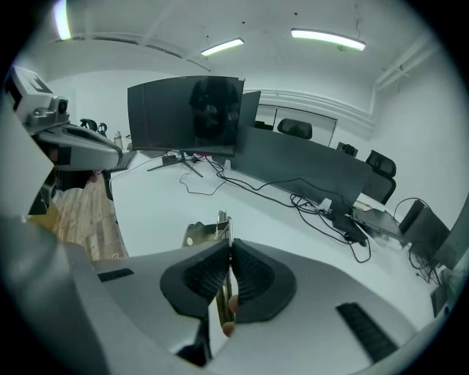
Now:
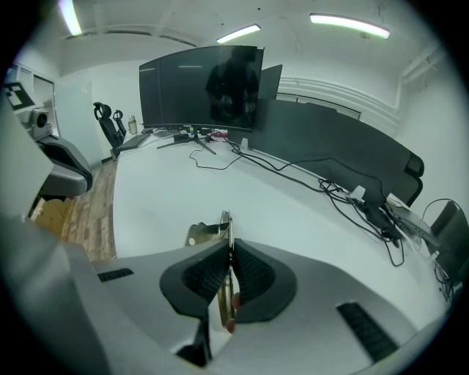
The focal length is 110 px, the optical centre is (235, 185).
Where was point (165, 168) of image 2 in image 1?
[159, 194]
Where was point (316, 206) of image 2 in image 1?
[287, 220]
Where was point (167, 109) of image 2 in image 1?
[156, 134]
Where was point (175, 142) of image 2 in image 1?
[164, 164]
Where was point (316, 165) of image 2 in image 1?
[289, 184]
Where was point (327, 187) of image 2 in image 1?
[297, 203]
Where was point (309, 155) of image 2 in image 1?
[283, 175]
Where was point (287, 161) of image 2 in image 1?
[264, 181]
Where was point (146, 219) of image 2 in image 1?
[155, 243]
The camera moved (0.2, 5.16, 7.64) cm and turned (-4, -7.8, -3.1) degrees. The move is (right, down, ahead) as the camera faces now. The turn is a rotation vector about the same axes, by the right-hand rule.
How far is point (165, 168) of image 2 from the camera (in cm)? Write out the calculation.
In image 1: (159, 194)
Lens distortion: too large to triangulate
Depth by eye ~ 34.6 cm
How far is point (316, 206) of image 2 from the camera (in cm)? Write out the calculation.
In image 1: (287, 220)
Lens distortion: too large to triangulate
Depth by eye ~ 25.5 cm
